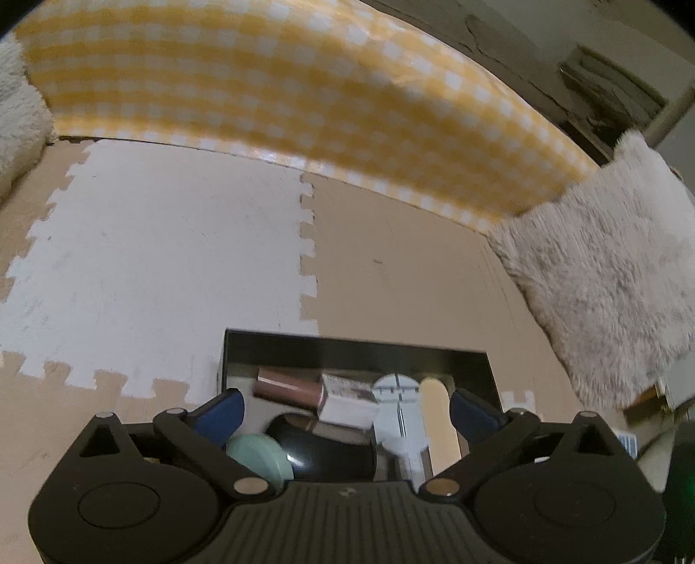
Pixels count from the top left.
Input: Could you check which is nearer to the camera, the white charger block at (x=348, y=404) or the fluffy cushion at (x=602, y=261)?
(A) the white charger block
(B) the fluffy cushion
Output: (A) the white charger block
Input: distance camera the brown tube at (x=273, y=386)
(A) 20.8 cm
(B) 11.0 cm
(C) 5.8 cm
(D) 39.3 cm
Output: (A) 20.8 cm
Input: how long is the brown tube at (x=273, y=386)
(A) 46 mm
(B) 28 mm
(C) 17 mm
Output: (A) 46 mm
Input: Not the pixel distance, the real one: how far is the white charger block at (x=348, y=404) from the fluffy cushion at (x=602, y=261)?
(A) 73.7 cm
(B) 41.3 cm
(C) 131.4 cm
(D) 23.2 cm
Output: (B) 41.3 cm
